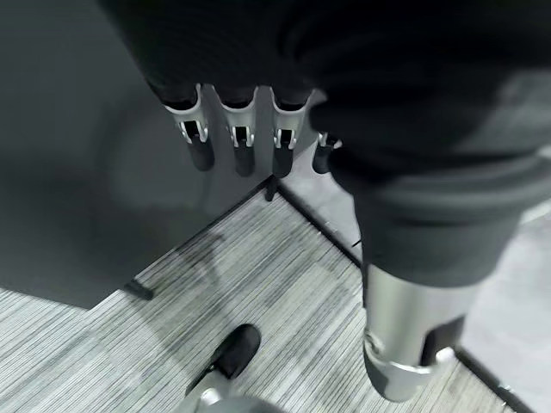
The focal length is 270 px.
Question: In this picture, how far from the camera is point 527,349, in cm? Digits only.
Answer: 49.9

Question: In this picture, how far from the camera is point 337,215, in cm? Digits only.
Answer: 68.4

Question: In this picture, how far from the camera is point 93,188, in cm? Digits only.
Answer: 20.0

